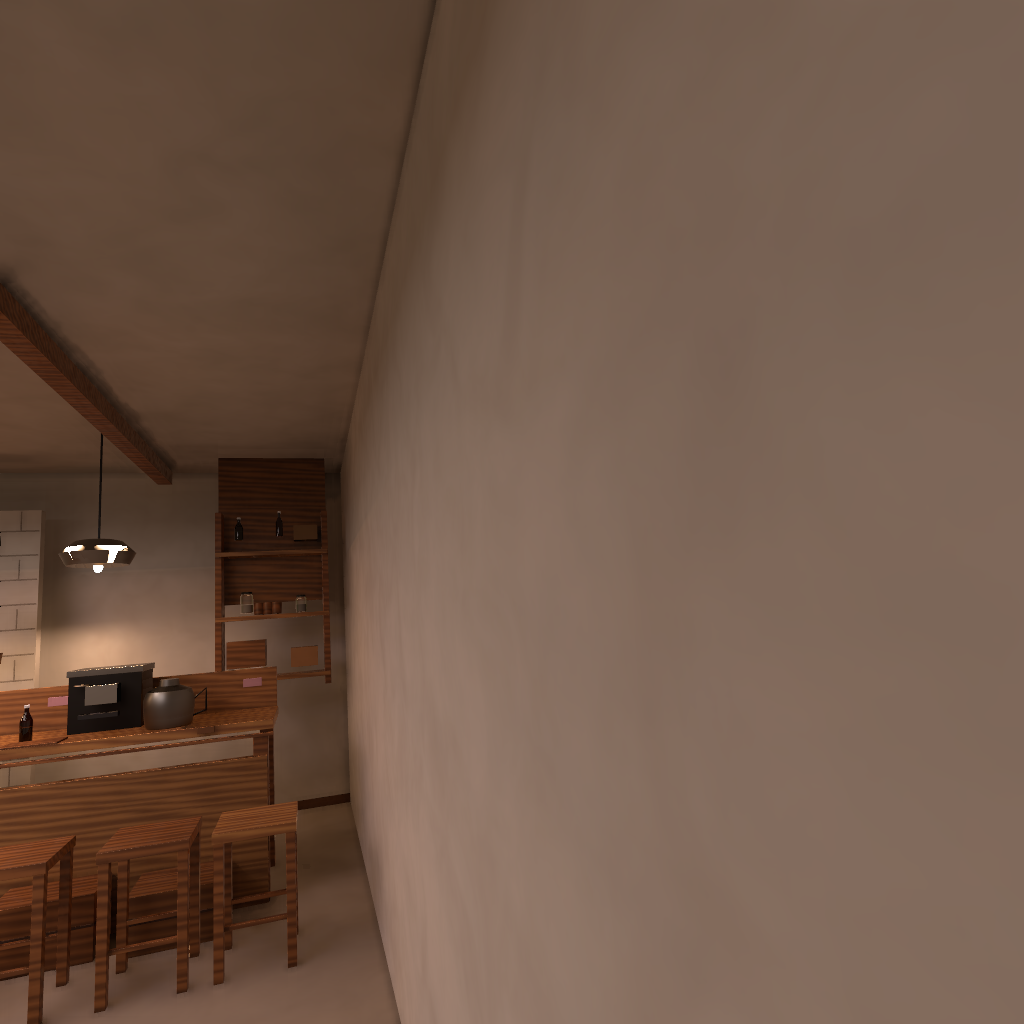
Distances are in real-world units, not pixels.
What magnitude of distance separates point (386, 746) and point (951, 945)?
9.435 ft

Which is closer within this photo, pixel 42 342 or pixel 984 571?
pixel 984 571

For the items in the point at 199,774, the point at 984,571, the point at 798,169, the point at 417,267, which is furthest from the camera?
the point at 199,774

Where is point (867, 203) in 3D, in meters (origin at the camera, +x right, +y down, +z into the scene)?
(0.219, -0.190, 0.386)

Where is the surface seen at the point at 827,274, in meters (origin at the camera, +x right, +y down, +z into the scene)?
(0.209, -0.158, 0.416)

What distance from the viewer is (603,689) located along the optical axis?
2.457 feet

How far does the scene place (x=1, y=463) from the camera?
5251mm

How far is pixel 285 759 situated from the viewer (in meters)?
5.853

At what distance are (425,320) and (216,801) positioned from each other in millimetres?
3554

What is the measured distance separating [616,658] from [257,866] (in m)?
4.177

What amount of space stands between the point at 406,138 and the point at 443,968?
97.36 inches

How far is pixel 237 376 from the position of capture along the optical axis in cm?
379.5

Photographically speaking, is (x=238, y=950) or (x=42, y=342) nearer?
(x=42, y=342)

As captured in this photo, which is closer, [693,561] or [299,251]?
[693,561]

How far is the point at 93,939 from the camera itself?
336.7 cm

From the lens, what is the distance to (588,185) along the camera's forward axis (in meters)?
0.759

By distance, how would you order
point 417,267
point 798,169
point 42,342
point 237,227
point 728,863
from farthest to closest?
point 42,342 → point 237,227 → point 417,267 → point 728,863 → point 798,169

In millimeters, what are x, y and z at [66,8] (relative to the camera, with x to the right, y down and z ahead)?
(-1073, -1213, 1513)

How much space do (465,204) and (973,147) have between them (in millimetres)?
1152

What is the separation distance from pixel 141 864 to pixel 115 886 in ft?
0.540

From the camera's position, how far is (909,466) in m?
0.363

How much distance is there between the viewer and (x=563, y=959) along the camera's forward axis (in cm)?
88.9

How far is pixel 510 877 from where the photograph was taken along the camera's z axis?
1122 millimetres
